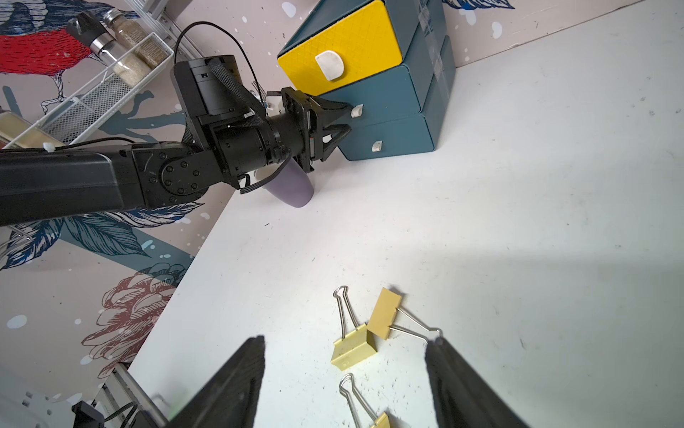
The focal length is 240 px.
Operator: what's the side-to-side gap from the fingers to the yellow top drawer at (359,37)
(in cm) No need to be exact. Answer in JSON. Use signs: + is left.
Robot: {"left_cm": -2}
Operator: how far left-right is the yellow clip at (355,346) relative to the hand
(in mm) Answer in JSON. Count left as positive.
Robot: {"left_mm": -12}
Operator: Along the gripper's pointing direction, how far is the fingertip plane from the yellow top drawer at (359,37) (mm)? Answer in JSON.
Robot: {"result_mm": 290}
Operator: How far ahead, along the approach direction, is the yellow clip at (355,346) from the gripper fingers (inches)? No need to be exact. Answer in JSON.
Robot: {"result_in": 5}
